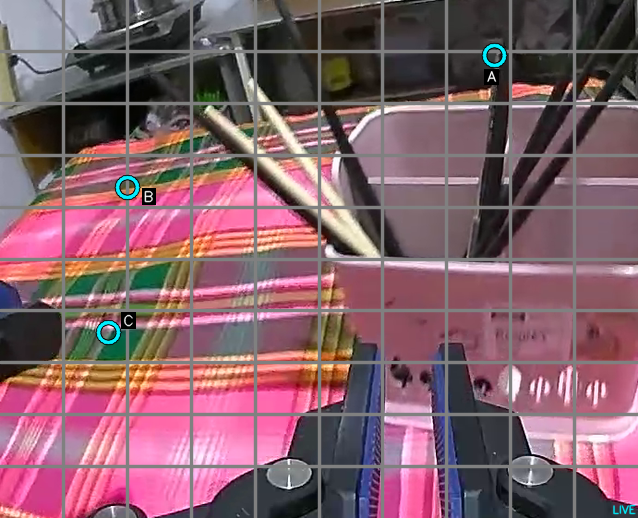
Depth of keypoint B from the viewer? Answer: Maybe 66.2 cm.
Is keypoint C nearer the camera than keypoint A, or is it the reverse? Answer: Keypoint C is nearer.
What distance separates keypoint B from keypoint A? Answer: Close to 122.0 cm.
